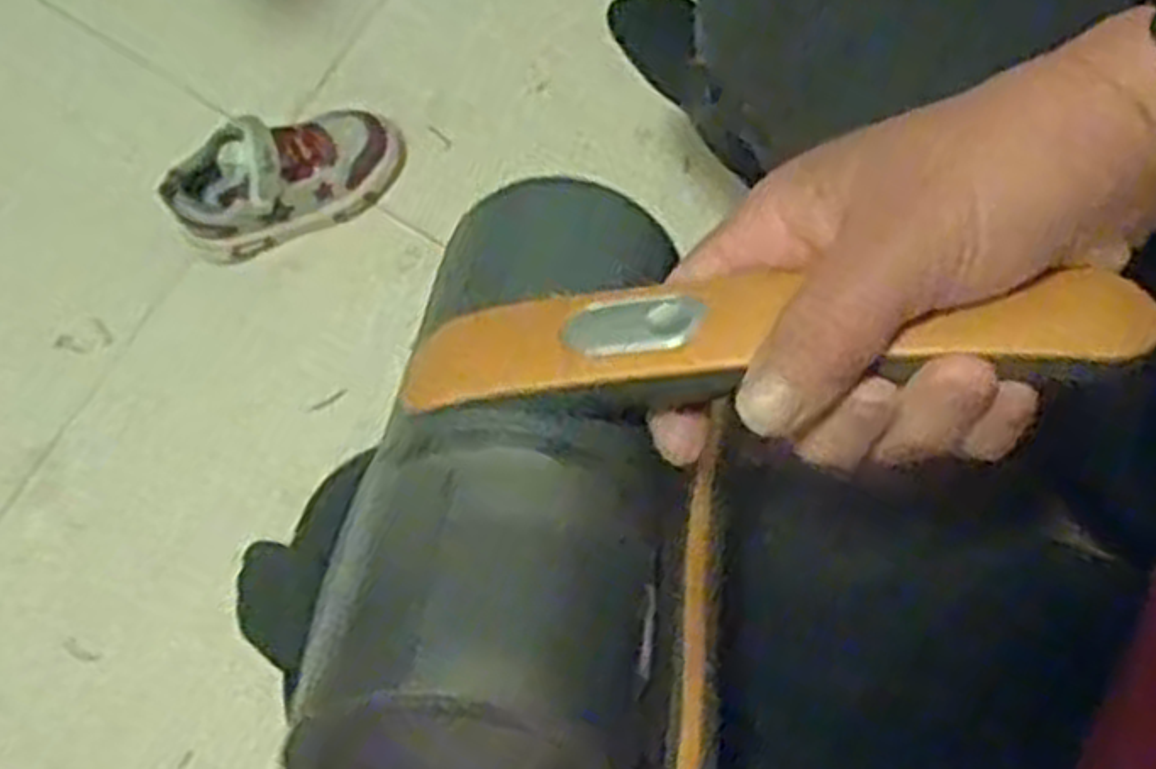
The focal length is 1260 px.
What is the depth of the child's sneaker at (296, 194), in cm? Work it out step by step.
Opposite edges: (171, 217), (399, 129)
True size across the line of sight ≈ 21.1 cm
Size in pixels = sqrt((399 - 171)^2 + (217 - 129)^2) = 244 px
Distance = focal length * true size / size in pixels = 1260 * 21.1 / 244 = 109.0 cm
